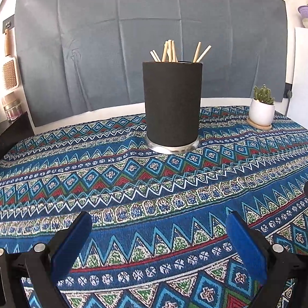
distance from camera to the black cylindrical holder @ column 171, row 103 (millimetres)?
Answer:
I'd say 260 millimetres.
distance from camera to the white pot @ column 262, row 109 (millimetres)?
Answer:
I'd say 371 millimetres.
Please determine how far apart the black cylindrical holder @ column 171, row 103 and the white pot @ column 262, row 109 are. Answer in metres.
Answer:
Roughly 0.289 metres in a straight line.
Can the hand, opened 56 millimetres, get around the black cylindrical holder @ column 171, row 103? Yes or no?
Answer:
No
